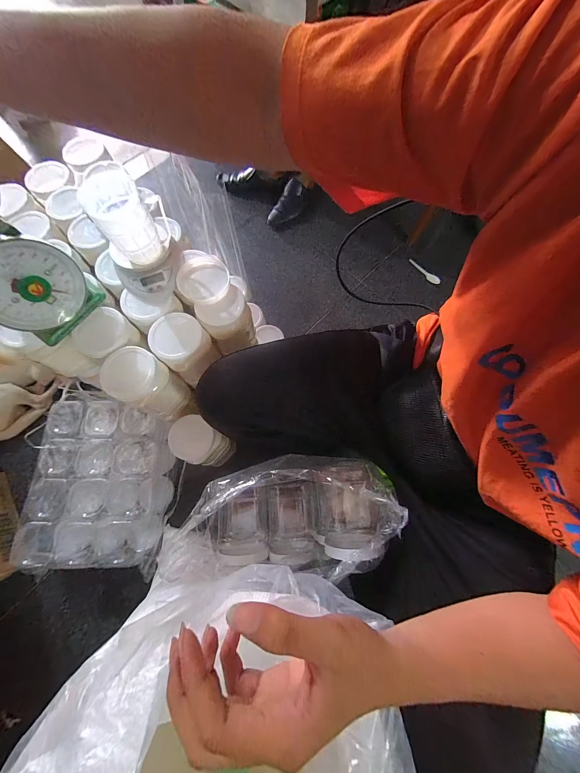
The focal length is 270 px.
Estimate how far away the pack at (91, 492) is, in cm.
72.0
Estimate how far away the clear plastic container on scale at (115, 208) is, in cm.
43.5
